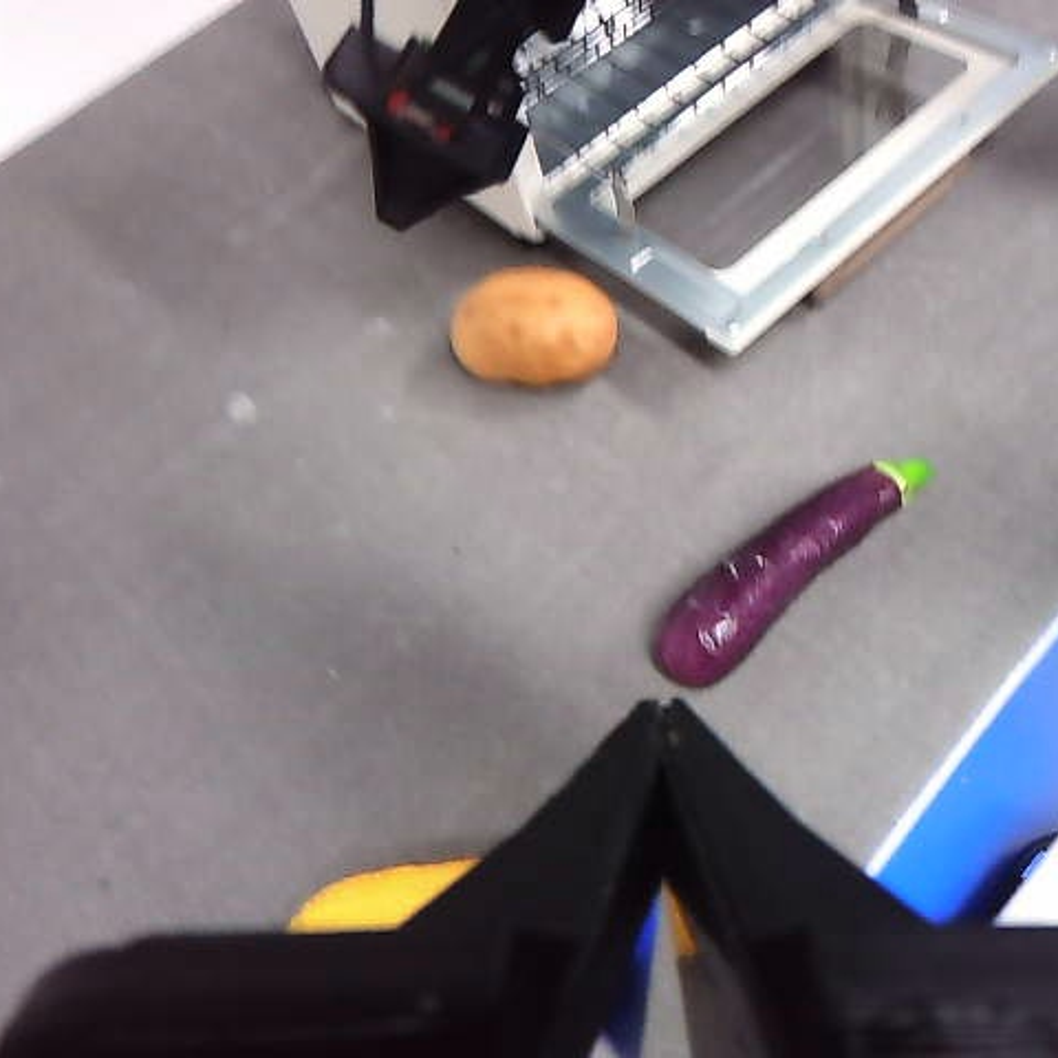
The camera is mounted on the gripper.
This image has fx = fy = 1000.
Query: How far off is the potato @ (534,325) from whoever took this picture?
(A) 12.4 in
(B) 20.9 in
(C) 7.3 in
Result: B
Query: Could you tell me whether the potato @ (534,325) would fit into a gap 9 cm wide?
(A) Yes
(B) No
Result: A
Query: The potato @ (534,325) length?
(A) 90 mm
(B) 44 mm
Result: A
